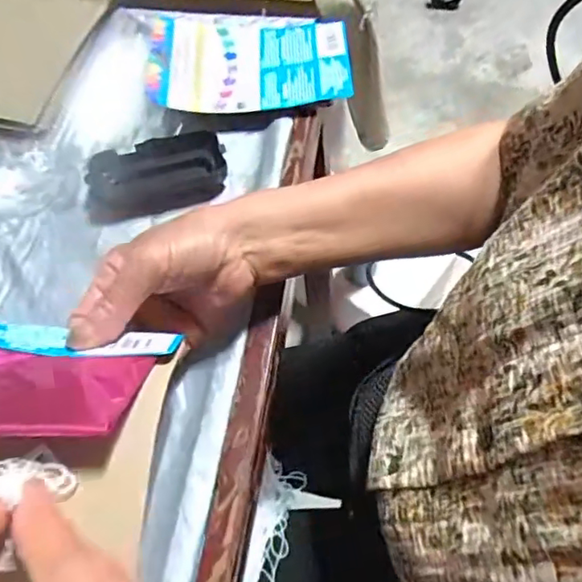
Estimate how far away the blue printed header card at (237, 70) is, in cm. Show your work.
Endpoints: (147, 65), (351, 65)
Actual size: about 19.1 cm
Size in the image = 351 - 147 = 204 px
Focal length: about 560 px
Depth = focal length * actual size / size in the image = 560 * 19.1 / 204 = 52.4 cm
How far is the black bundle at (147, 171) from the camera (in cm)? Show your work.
Endpoints: (86, 194), (225, 159)
Actual size: about 11.9 cm
Size in the image = sqrt((225 - 86)^2 + (194 - 159)^2) = 143 px
Depth = focal length * actual size / size in the image = 560 * 11.9 / 143 = 46.6 cm
